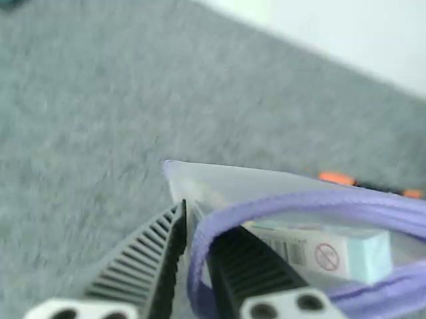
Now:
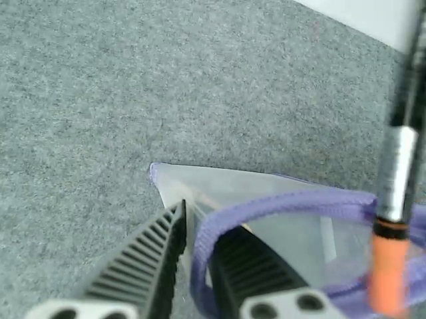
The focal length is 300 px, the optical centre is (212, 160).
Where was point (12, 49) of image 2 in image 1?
[13, 72]
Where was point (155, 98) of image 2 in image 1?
[149, 115]
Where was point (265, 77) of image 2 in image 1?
[251, 97]
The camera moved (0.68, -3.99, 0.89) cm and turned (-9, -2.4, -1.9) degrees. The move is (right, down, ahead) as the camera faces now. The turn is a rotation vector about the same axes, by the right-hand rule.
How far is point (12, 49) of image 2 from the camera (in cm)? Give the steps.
Match in image 1: (13, 72)
Lens distortion: small
With the camera's turn undone = (13, 72) rotated by (9, 2.4, 1.9) degrees = (23, 14)
Shift in y = 14 - 49 = -35 px
Pixels from centre = 14 - 160 = -146 px
Depth = (focal length · move down - pixels from centre · move ahead) / shift = (300 · (-3.99) - (-146) · 0.89) / (-35) = (-1197 - (-129.94)) / (-35) = -1067.06 / (-35) = 30.5 cm
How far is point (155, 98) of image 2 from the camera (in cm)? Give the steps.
Match in image 1: (149, 115)
Lens distortion: small
With the camera's turn undone = (149, 115) rotated by (9, 2.4, 1.9) degrees = (162, 64)
Shift in y = 64 - 98 = -34 px
Pixels from centre = 64 - 160 = -96 px
Depth = (focal length · move down - pixels from centre · move ahead) / shift = (300 · (-3.99) - (-96) · 0.89) / (-34) = (-1197 - (-85.44)) / (-34) = -1111.56 / (-34) = 32.7 cm
